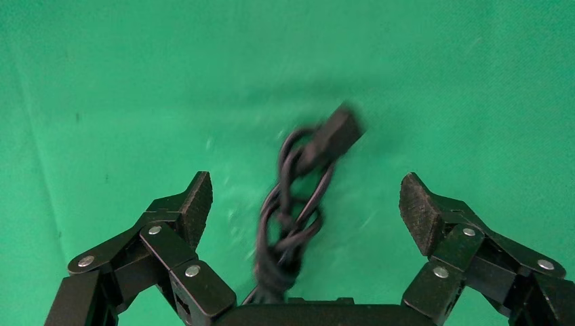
**Find the real distance, not the image one, between the spot at 58,156 and the spot at 462,195.
[A] 24.4 centimetres
[B] 16.6 centimetres
[C] 35.7 centimetres
[D] 11.4 centimetres**
[C] 35.7 centimetres

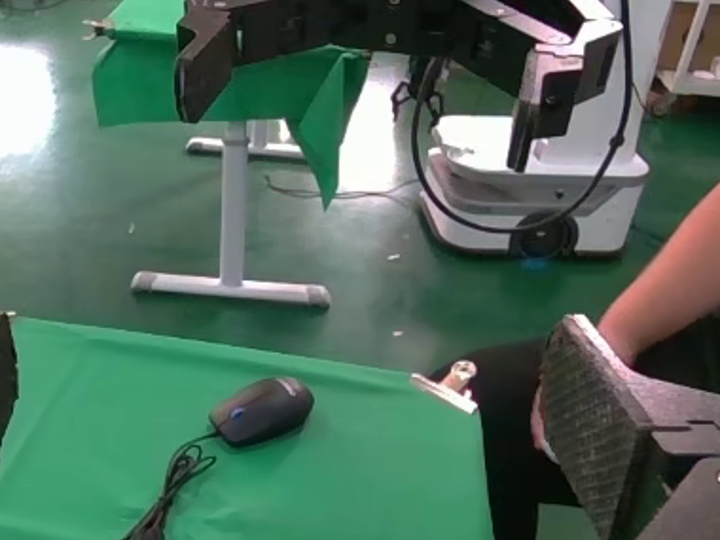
**Find the real distance, not the image one, between the spot at 705,76 and the spot at 565,275.
[A] 171.3 centimetres
[B] 285.1 centimetres
[C] 61.9 centimetres
[D] 103.0 centimetres**
[A] 171.3 centimetres

